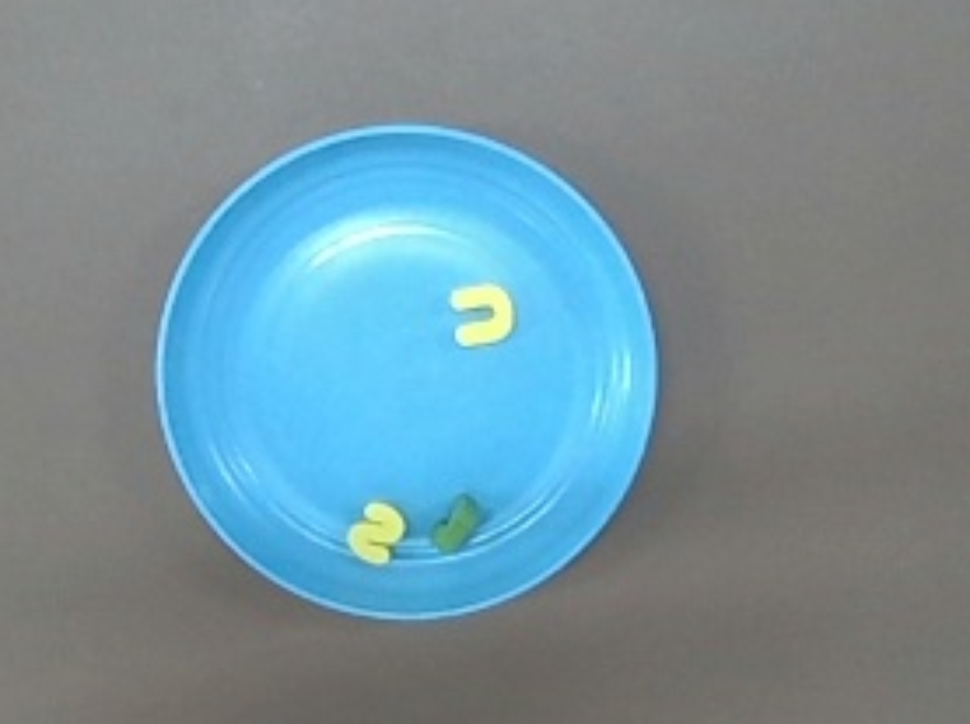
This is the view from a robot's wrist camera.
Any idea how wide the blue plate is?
Roughly 19.7 centimetres.
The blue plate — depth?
The camera is 55.8 centimetres from the blue plate.
